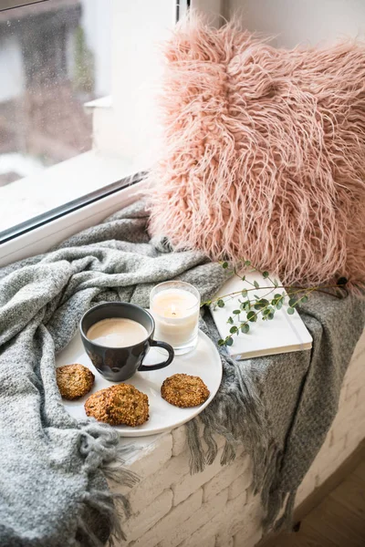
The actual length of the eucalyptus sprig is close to 0.22 m.
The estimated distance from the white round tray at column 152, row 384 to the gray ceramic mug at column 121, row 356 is 0.09 m.
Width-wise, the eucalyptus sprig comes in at 0.10 m.
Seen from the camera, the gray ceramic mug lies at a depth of 1.14 m.
